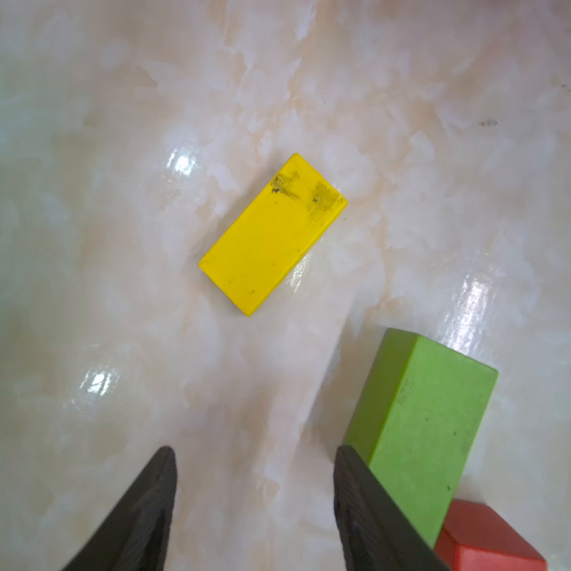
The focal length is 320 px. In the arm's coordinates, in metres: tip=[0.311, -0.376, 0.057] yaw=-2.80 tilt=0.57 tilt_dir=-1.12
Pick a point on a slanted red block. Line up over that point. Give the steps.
Slanted red block: pixel (480, 544)
Spot straight below the gripper: (265, 414)
Gap right in the image ≈ 0.072 m
Gap up in the image ≈ -0.030 m
Image right, in the arm's axes = (cos(yaw), sin(yaw)) = (cos(-2.80), sin(-2.80)) = (-0.942, -0.335)
Image up, in the arm's axes = (-sin(yaw), cos(yaw)) = (0.335, -0.942)
Move = gap right × image right + gap up × image up = 0.072 × (-0.942, -0.335) + (-0.030) × (0.335, -0.942) = (-0.078, 0.004) m
Goal = tip + move = (0.311, -0.376) + (-0.078, 0.004) = (0.233, -0.372) m
Length of the move = √((-0.078)² + 0.004²) = 0.078 m
Lined up to begin with (within 0.02 m)? 0.078 ≥ 0.02, so no
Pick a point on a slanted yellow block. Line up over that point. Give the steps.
Slanted yellow block: pixel (261, 246)
Spot straight below the gripper: (265, 414)
Gap right in the image ≈ -0.001 m
Gap up in the image ≈ 0.066 m
Image right, in the arm's axes = (cos(yaw), sin(yaw)) = (cos(-2.80), sin(-2.80)) = (-0.942, -0.335)
Image up, in the arm's axes = (-sin(yaw), cos(yaw)) = (0.335, -0.942)
Move = gap right × image right + gap up × image up = -0.001 × (-0.942, -0.335) + 0.066 × (0.335, -0.942) = (0.023, -0.062) m
Goal = tip + move = (0.311, -0.376) + (0.023, -0.062) = (0.334, -0.438) m
Length of the move = √(0.023² + (-0.062)²) = 0.066 m
Lined up to begin with (within 0.02 m)? 0.066 ≥ 0.02, so no
